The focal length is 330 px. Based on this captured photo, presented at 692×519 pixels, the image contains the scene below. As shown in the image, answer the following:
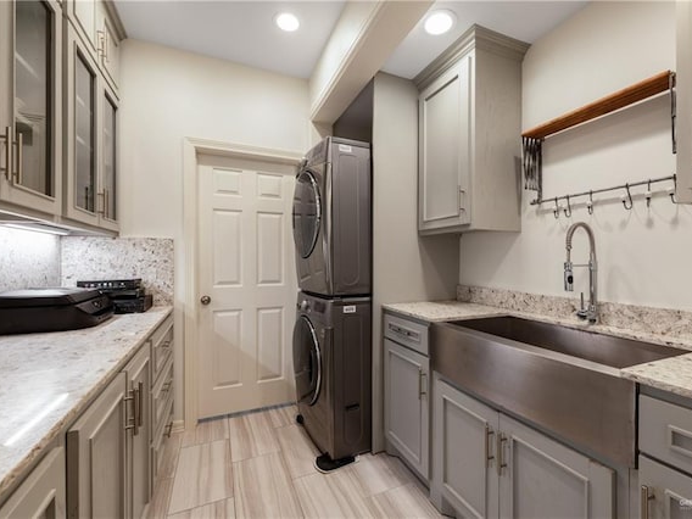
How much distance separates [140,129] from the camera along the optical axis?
2293mm

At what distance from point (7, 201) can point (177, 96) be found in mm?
1630

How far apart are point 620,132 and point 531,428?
1.38 metres

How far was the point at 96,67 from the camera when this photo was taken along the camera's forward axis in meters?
1.77

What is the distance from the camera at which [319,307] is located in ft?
6.69

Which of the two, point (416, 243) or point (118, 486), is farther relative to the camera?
point (416, 243)

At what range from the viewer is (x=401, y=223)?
7.06 feet

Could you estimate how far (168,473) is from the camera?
1899mm

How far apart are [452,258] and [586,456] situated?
4.93 feet

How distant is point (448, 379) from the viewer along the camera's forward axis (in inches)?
60.3

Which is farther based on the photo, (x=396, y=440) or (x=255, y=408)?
(x=255, y=408)

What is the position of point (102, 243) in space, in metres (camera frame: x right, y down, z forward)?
(-1.55, -0.10, 2.20)

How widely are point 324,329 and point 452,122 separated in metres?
1.44

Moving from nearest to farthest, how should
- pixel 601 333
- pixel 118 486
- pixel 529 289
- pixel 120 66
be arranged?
pixel 118 486 < pixel 601 333 < pixel 529 289 < pixel 120 66

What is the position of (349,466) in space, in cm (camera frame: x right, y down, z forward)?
(2, 120, 193)

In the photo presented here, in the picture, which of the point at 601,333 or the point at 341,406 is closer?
the point at 601,333

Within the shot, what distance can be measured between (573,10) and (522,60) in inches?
13.0

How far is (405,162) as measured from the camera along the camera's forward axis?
2167 mm

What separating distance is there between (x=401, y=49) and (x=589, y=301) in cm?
170

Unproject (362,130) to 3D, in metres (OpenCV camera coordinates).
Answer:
(0.12, -0.89, 2.31)

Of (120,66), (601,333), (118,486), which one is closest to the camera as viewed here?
(118,486)

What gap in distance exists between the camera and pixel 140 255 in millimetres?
2277

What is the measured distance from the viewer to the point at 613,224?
1498 millimetres
